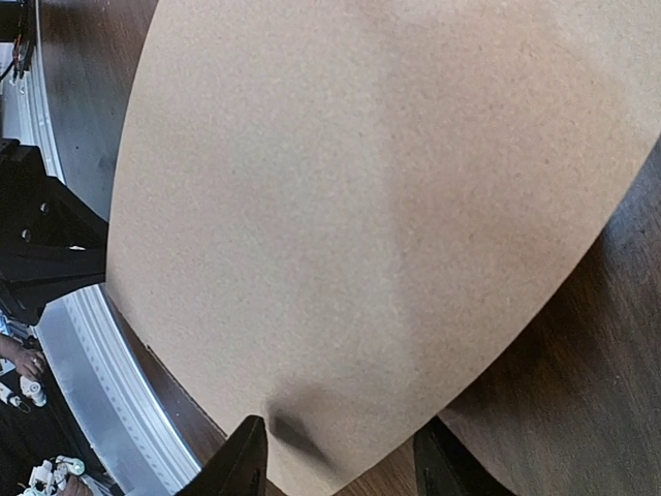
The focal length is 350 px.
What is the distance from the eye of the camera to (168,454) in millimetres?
241

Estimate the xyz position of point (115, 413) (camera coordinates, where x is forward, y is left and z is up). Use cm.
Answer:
(29.4, 23.6, -18.0)

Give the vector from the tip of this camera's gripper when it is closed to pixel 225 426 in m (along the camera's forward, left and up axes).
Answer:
(0.031, 0.046, -0.017)

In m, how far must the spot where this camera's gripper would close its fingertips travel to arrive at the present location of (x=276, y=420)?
0.024

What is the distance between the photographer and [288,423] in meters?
0.101

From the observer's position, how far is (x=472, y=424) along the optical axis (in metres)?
0.103

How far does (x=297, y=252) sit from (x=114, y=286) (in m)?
0.127

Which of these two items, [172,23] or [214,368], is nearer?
[172,23]

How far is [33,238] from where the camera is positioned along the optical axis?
0.139 metres

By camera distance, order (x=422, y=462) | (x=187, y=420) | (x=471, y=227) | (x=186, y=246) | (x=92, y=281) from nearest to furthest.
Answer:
(x=471, y=227)
(x=422, y=462)
(x=186, y=246)
(x=92, y=281)
(x=187, y=420)

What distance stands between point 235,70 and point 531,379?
0.393 feet

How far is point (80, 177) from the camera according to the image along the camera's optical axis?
0.229 meters

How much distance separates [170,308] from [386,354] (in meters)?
0.085

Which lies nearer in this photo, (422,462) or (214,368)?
(422,462)

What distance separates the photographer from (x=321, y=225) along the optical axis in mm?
77

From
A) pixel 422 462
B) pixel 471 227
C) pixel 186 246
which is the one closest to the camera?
pixel 471 227

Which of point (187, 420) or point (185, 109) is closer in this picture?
point (185, 109)

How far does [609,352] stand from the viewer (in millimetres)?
75

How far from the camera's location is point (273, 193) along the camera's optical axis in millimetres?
81

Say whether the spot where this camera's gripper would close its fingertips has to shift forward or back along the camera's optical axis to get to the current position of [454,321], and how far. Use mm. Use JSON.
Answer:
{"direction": "back", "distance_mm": 25}

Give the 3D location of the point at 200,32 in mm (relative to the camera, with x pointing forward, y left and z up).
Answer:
(80, 37, 59)

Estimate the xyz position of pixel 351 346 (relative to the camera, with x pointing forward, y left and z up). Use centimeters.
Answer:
(8.1, -0.4, -2.4)

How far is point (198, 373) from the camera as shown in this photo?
0.122 metres

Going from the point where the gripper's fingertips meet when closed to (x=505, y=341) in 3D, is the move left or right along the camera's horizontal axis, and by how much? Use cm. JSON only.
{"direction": "right", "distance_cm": 3.2}

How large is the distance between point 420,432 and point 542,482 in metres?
0.060

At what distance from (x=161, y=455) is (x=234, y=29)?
328 millimetres

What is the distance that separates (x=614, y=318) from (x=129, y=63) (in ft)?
0.825
